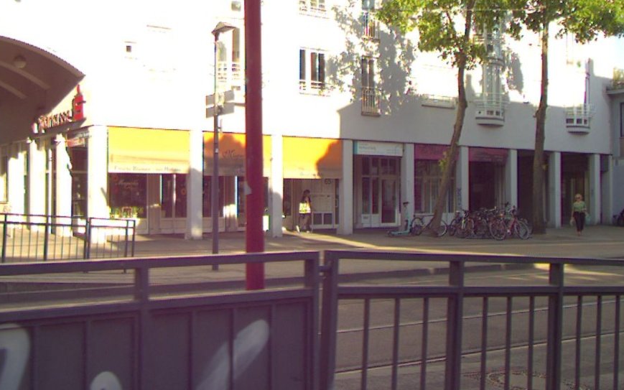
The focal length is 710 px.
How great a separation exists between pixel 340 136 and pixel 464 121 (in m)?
7.09

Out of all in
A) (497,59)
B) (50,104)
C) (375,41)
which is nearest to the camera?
(50,104)

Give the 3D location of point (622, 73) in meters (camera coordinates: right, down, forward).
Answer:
(17.25, -6.61, 42.94)

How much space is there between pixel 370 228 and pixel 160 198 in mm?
8537

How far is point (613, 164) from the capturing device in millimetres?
38307

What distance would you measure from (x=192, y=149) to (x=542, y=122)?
1908 cm

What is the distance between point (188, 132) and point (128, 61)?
9.74 ft

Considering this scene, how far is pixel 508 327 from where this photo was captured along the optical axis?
8594mm

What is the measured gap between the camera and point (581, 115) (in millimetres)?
36706

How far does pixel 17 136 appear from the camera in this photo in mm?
26031

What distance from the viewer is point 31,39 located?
19835 millimetres

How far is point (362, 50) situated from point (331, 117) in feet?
9.70

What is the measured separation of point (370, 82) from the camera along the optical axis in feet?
92.0

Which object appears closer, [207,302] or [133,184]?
[207,302]

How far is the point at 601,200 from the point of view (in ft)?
126

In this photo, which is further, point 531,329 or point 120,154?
point 120,154

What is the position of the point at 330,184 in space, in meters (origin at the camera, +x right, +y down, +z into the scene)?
(0.70, -0.43, 30.64)

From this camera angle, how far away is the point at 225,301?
394 inches

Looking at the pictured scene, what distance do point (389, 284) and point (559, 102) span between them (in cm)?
2641

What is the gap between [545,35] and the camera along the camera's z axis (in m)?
35.2

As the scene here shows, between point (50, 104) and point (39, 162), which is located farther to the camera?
point (39, 162)

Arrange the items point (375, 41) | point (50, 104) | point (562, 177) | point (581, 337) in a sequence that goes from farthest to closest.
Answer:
point (562, 177), point (375, 41), point (50, 104), point (581, 337)

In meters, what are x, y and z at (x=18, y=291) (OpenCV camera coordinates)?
(-4.15, 1.31, 9.54)
